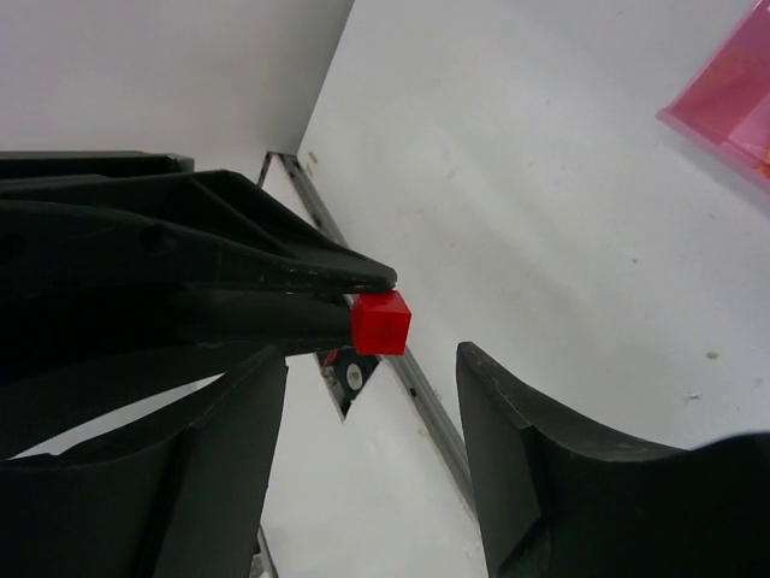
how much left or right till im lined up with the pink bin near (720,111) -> Right: 173 mm.
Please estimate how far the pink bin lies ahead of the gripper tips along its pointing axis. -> 139 mm.
